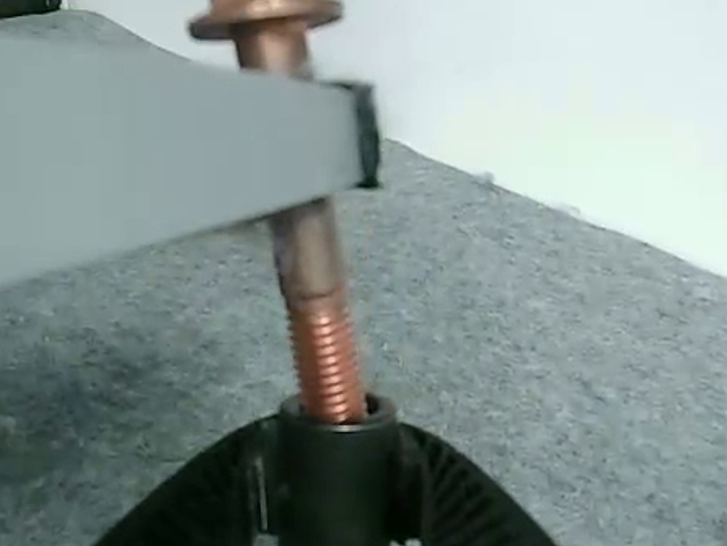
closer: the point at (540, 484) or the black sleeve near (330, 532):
black sleeve near (330, 532)
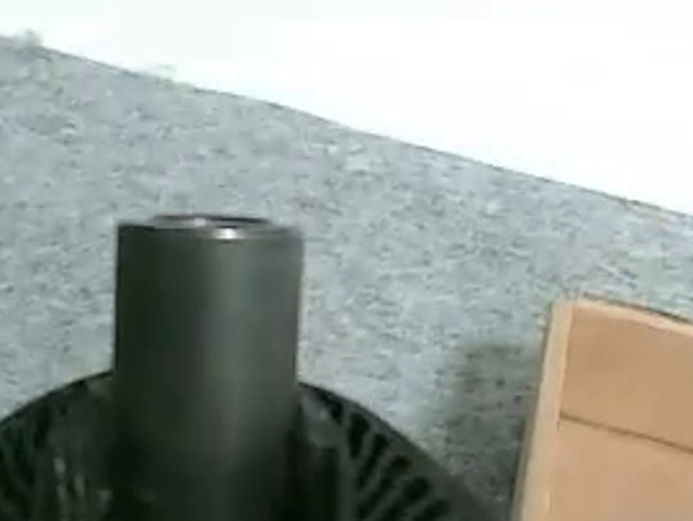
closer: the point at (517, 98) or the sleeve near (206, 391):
sleeve near (206, 391)
